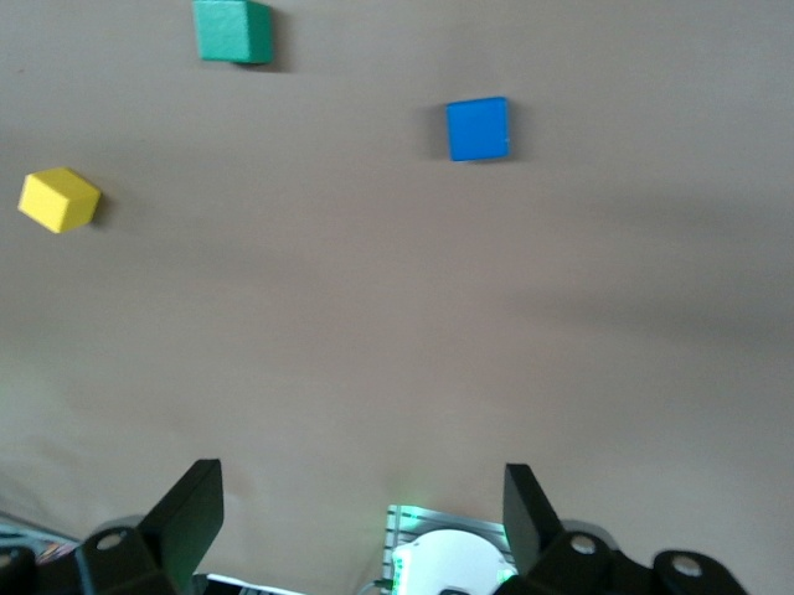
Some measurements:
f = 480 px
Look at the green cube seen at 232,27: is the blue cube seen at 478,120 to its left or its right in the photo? Right
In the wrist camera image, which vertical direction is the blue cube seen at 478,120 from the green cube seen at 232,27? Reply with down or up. Down
